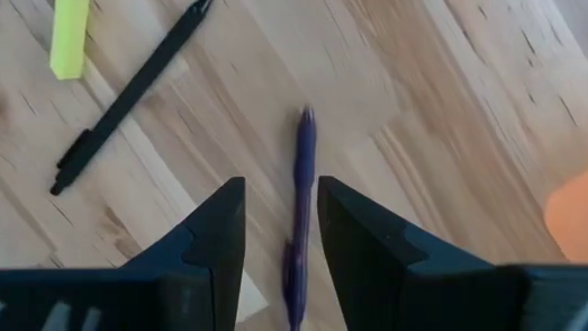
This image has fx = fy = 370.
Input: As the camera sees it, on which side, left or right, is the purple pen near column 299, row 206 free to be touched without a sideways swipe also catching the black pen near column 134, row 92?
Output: Right.
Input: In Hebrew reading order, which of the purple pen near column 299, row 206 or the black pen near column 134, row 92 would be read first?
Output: The purple pen.
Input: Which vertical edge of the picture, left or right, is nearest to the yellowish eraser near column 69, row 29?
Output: Left.
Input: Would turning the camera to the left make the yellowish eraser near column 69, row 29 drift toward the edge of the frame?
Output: No.
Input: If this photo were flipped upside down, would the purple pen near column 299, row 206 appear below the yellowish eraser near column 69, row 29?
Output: No.
